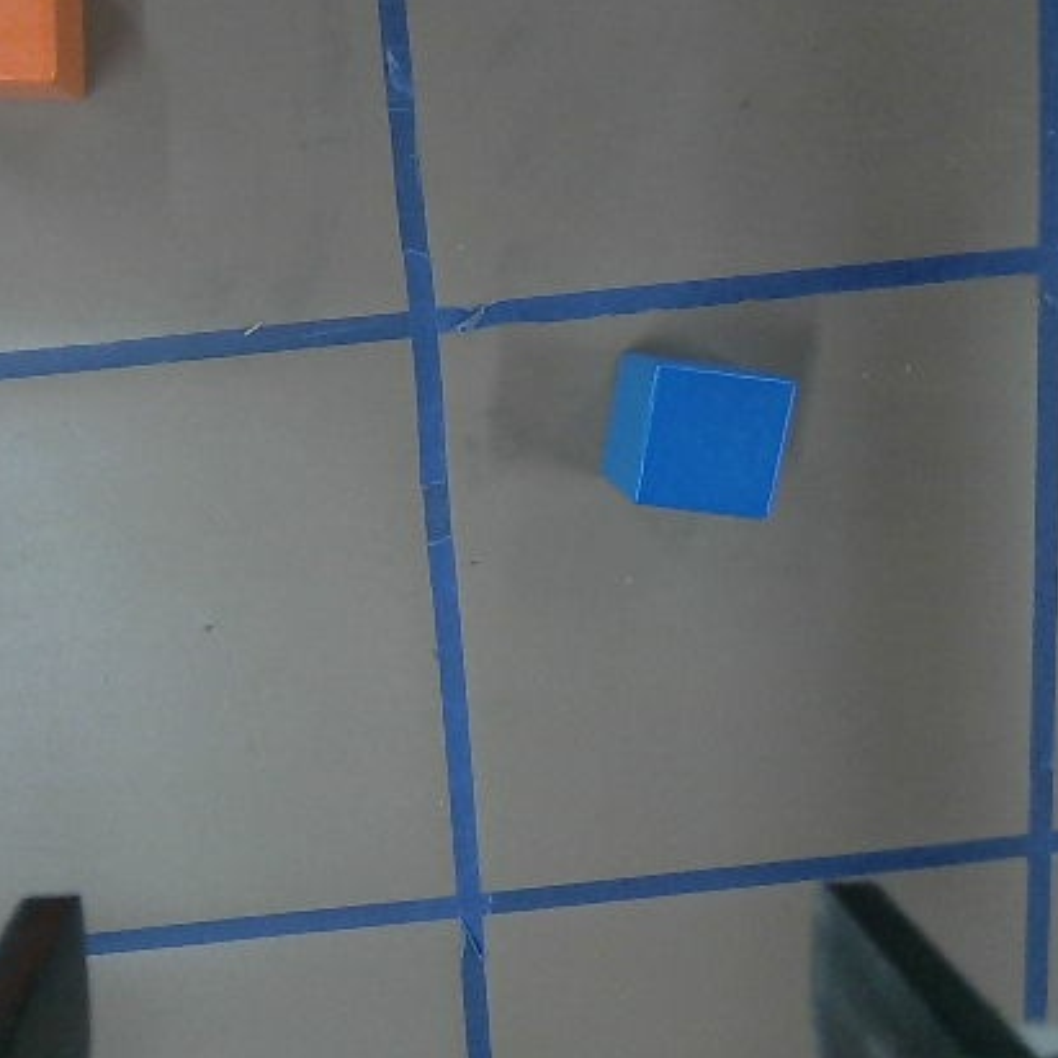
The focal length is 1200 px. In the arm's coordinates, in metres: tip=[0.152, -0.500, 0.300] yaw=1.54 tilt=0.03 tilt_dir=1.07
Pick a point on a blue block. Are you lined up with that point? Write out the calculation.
Blue block: at (698, 431)
Where the gripper would land: (367, 537)
Error right in the image ~ 0.112 m
Error up in the image ~ 0.043 m
Image right, in the arm's axes = (cos(yaw), sin(yaw)) = (cos(1.54), sin(1.54)) = (0.031, 1.000)
Image up, in the arm's axes = (-sin(yaw), cos(yaw)) = (-1.000, 0.031)
Move = error right * image right + error up * image up = 0.112 * (0.031, 1.000) + 0.043 * (-1.000, 0.031) = (-0.040, 0.113) m
Goal = tip + move = (0.152, -0.500) + (-0.040, 0.113) = (0.112, -0.387) m
Distance to move = sqrt((-0.040)**2 + 0.113**2) = 0.120 m
Lined up (within 0.02 m)? 0.120 >= 0.02, so no
